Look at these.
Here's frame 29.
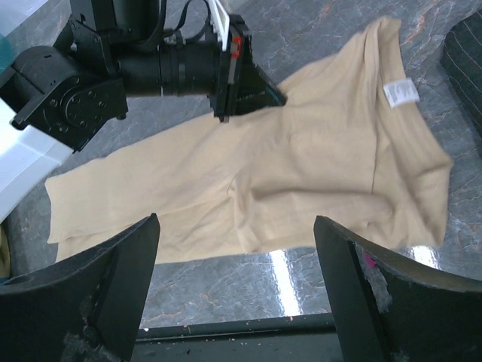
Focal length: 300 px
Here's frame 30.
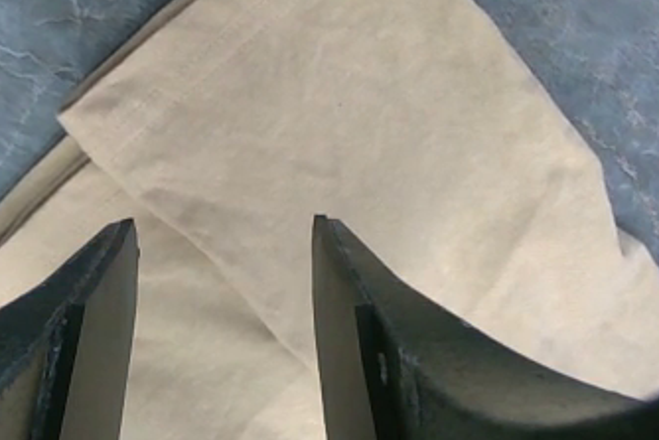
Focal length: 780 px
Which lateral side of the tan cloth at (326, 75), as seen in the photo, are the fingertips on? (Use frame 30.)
Left.

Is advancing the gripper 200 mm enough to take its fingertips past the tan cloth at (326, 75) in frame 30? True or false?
True.

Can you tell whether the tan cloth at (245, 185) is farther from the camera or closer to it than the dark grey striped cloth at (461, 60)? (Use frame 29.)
Farther.

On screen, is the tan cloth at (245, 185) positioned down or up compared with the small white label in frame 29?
Down.

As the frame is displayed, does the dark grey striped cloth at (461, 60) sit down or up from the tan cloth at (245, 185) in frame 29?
Up.

